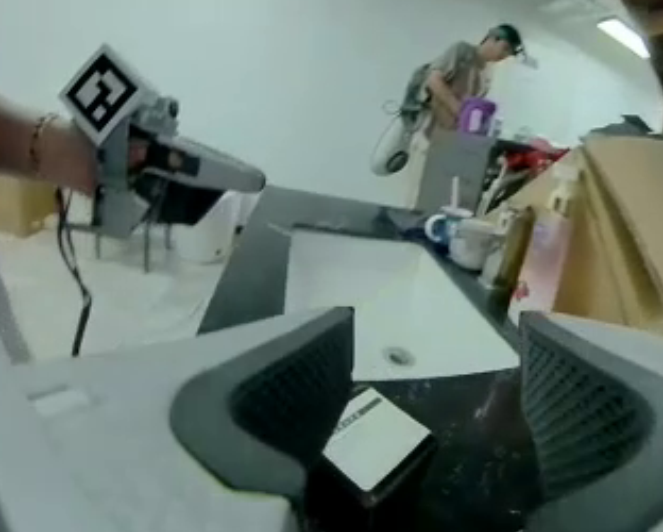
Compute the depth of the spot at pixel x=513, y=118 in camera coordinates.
2.35 meters.

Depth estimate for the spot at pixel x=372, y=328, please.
0.46 meters.

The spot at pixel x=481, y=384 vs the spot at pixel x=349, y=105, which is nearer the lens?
The spot at pixel x=481, y=384.

